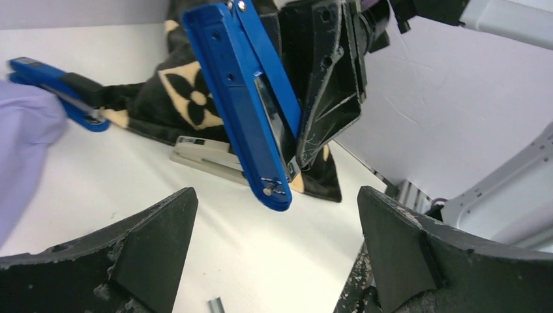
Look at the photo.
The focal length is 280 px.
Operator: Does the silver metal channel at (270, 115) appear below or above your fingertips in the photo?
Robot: above
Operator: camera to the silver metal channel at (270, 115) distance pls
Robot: around 19.3 cm
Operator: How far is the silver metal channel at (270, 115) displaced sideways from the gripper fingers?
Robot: 0.5 cm left
